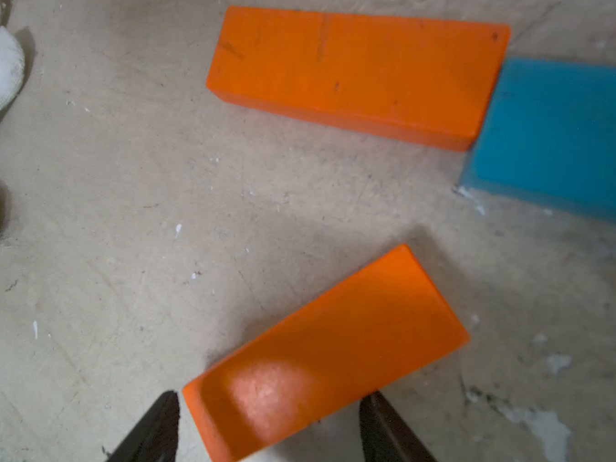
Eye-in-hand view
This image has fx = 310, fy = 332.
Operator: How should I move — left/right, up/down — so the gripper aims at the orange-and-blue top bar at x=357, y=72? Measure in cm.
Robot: right: 3, then up: 9
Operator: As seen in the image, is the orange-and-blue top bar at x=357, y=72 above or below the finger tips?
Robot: above
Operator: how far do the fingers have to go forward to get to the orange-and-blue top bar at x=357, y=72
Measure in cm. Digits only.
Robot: 4
